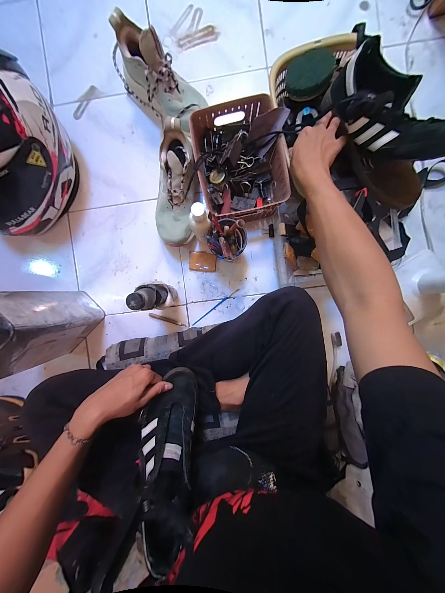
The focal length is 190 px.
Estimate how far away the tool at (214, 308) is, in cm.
53.6
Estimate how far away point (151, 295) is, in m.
0.414
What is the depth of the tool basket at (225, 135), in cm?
47.2
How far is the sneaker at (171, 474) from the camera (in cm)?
35.7
